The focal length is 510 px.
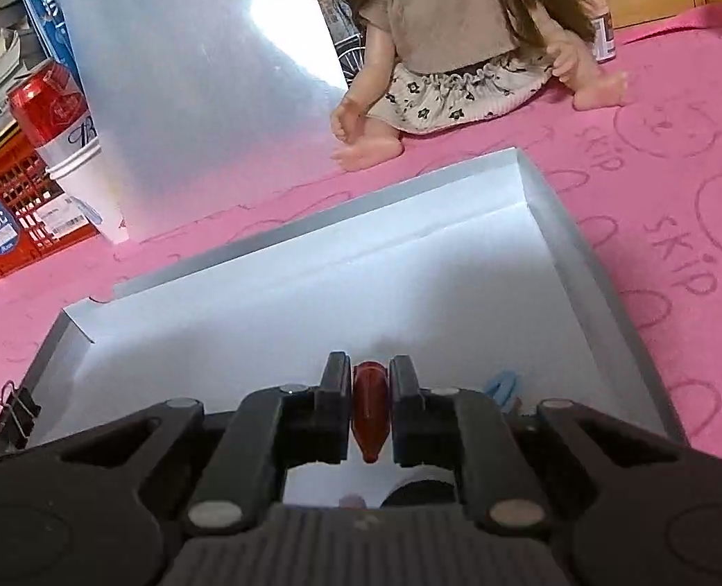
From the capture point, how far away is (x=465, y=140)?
336 mm

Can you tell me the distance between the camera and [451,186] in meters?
0.25

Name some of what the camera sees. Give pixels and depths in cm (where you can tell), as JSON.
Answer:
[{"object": "shallow silver tray", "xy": [603, 279], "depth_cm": 15.8}, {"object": "blue clip", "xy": [503, 390]}, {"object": "black binder clip", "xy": [16, 414], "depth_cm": 24.0}, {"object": "doll", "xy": [444, 8], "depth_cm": 31.6}]

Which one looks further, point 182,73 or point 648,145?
point 182,73

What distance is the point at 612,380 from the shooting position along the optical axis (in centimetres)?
15.8

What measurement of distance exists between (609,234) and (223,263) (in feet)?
0.66

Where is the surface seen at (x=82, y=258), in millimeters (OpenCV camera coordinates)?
(-282, -29, 470)

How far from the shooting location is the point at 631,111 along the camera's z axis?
0.29 m

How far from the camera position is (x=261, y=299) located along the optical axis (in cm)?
27.7

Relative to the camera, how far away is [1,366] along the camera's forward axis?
36.4 cm

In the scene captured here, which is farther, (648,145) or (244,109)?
(244,109)

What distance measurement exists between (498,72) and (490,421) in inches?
12.75

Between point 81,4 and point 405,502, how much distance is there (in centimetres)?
47.0

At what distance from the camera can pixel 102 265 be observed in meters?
0.43

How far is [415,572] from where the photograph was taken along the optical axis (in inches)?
1.96

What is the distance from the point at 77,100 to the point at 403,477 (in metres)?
0.40

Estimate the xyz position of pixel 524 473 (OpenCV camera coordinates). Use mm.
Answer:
(23, 26, 67)

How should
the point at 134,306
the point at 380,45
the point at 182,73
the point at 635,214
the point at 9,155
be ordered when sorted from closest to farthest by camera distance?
1. the point at 635,214
2. the point at 134,306
3. the point at 380,45
4. the point at 182,73
5. the point at 9,155
